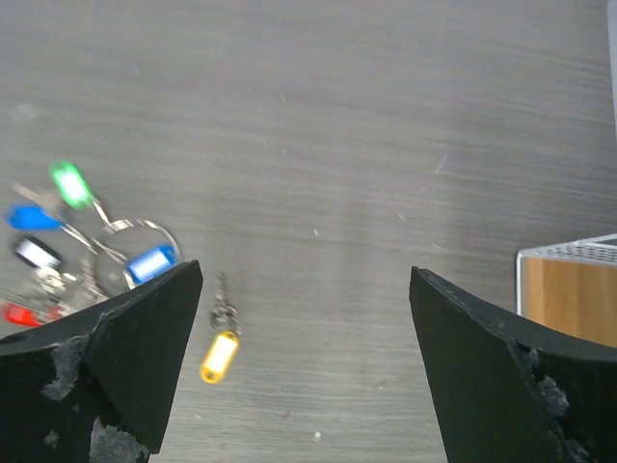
The remaining forward travel before the fingers are even with the yellow-tagged key is five centimetres.
The camera sees the blue tag at 22,216 at a depth of thirty-four centimetres.
Measured against the claw, the yellow-tagged key lies left.
